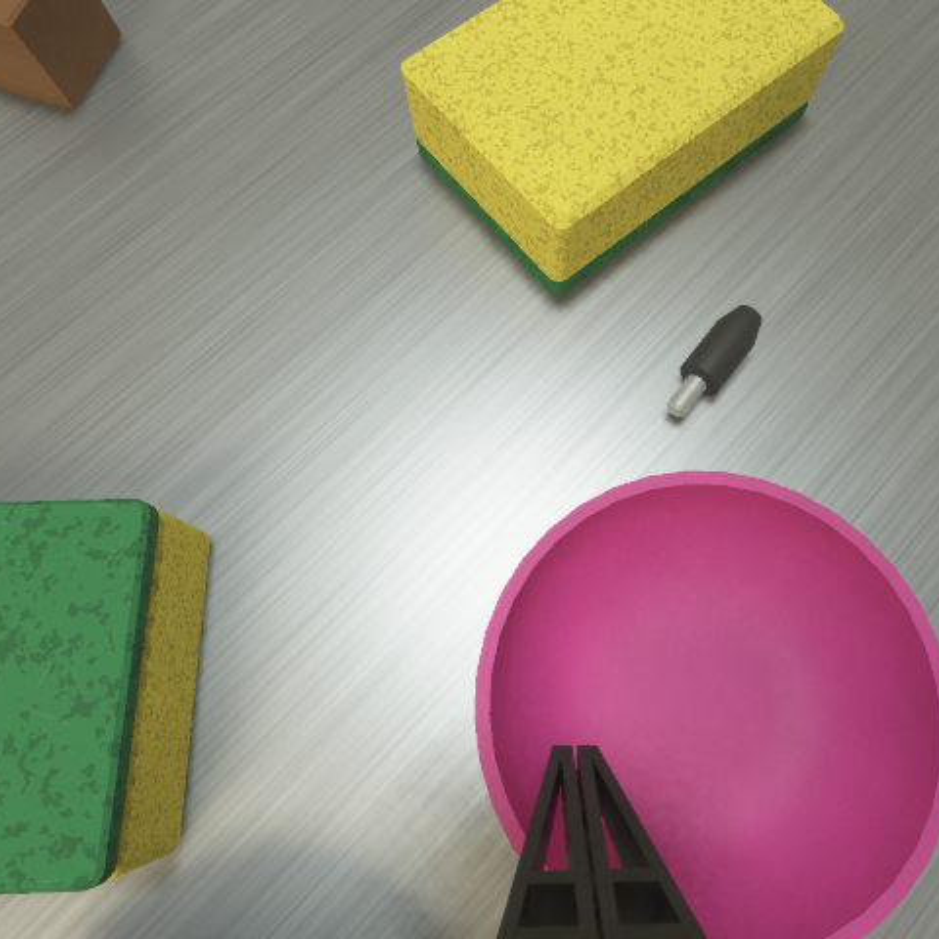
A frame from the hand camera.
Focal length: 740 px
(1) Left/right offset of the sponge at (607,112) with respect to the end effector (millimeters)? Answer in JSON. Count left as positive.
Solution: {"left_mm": -14}
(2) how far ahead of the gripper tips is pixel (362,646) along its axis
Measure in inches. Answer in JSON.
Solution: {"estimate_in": 2.0}
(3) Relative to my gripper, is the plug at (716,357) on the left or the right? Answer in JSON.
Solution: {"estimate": "right"}
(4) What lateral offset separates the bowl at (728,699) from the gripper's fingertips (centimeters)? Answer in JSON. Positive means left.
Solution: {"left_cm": -3.8}
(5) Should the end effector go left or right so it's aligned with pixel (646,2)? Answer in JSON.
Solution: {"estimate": "right"}
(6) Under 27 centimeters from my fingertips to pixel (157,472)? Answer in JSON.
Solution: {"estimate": true}
